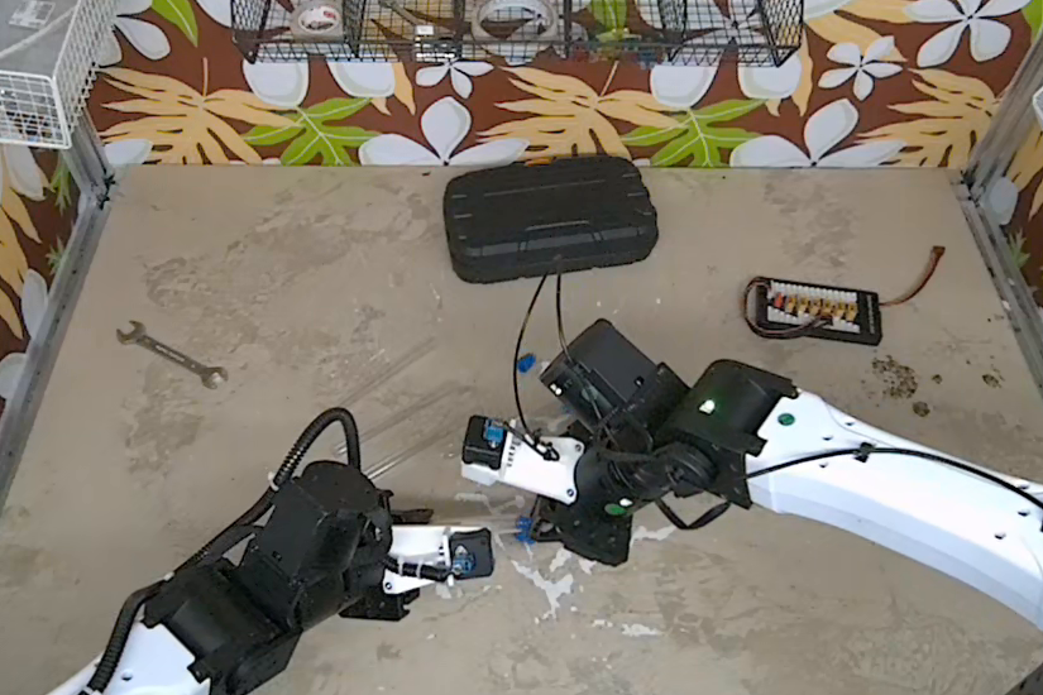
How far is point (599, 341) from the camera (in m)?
0.63
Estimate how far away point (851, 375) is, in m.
1.04
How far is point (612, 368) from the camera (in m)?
0.63
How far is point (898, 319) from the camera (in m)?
1.08
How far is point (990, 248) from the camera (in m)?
1.20
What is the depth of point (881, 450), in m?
0.53
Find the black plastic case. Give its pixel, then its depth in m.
(534, 216), 1.102 m
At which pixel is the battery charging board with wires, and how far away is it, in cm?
(776, 305), 107.9 cm
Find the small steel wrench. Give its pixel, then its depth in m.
(137, 334), 1.074 m
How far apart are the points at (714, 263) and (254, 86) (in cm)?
61.8
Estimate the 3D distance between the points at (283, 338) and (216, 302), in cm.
9.9
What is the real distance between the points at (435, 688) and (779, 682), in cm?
31.1
